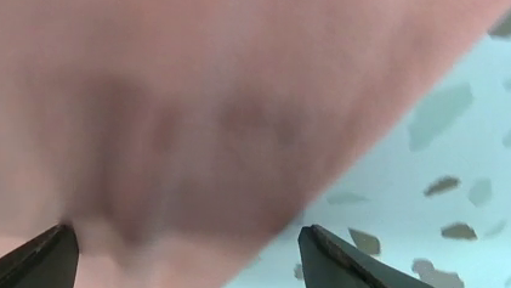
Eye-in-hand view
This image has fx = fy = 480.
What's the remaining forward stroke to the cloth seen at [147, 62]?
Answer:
0.5 inches in the pointing direction.
